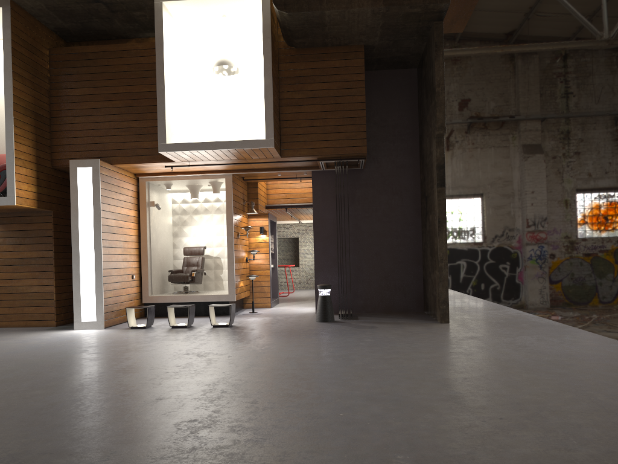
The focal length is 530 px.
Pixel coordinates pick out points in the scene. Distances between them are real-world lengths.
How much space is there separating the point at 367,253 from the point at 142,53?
232 inches

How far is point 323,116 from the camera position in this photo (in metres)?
9.89

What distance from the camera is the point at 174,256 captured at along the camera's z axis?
42.9 ft

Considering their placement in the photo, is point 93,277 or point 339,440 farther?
point 93,277

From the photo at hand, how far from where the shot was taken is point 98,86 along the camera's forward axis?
33.5 ft

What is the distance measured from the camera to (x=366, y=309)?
11229 millimetres

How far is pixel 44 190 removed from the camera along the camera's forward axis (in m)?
10.0

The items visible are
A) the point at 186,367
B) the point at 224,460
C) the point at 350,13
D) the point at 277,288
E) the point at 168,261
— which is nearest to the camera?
the point at 224,460

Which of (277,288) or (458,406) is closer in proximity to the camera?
(458,406)

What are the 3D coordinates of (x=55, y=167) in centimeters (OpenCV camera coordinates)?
(-489, -176, 1031)

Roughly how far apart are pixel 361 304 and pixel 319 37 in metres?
5.27

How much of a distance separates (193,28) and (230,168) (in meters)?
2.73

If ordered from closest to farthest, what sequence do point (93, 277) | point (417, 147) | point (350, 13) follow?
1. point (350, 13)
2. point (93, 277)
3. point (417, 147)

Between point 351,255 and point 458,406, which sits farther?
point 351,255

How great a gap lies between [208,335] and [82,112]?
5135 millimetres

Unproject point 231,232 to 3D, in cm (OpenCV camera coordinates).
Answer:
(-164, -56, 1129)

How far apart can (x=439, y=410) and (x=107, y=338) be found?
6071 mm

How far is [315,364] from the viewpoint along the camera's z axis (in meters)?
5.89

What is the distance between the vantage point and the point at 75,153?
10.2 metres

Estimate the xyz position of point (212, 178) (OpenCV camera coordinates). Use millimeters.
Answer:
(-2051, -1697, 11316)

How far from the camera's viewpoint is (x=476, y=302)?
1301 cm

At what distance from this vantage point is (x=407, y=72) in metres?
11.2

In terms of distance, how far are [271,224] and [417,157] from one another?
184 inches
